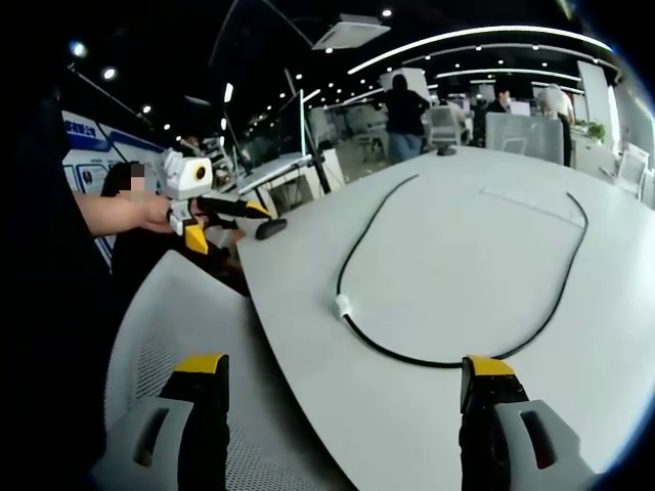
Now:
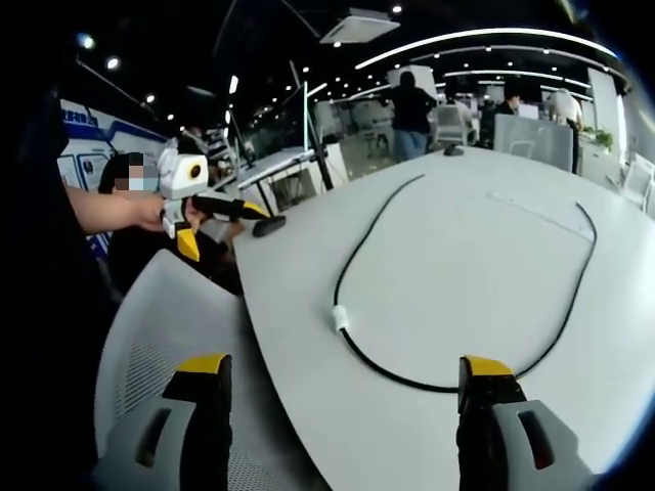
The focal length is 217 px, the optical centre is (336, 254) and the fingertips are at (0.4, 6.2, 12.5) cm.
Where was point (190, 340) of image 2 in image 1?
[198, 339]
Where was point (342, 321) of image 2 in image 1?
[345, 308]
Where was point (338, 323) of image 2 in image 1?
[342, 310]
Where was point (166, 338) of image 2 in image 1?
[174, 338]
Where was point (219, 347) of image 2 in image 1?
[224, 346]
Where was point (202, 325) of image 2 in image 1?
[211, 325]
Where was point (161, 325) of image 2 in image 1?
[169, 326]
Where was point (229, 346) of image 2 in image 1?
[237, 345]
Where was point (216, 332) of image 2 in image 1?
[224, 332]
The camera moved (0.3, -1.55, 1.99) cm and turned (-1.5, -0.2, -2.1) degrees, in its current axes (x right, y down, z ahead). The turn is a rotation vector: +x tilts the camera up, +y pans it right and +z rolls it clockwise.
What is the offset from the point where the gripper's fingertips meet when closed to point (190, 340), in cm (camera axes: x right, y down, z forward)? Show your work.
Same point in image 1: (198, 339)
Lens distortion: too large to triangulate
Depth by eye: about 23.1 cm
Right of the camera: about -20.1 cm
Down from the camera: about 11.8 cm
Offset = (right, down, depth) - fingertips = (-20.1, 11.8, 23.1) - (0.4, 6.2, 12.5) = (-20.5, 5.6, 10.6) cm
Would closing now pinch that exact spot? no
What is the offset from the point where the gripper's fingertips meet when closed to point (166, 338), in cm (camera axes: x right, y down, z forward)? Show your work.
Same point in image 1: (174, 338)
Lens distortion: too large to triangulate
Depth by eye: about 19.8 cm
Right of the camera: about -21.9 cm
Down from the camera: about 10.8 cm
Offset = (right, down, depth) - fingertips = (-21.9, 10.8, 19.8) - (0.4, 6.2, 12.5) = (-22.3, 4.6, 7.3) cm
Would closing now pinch that exact spot? no
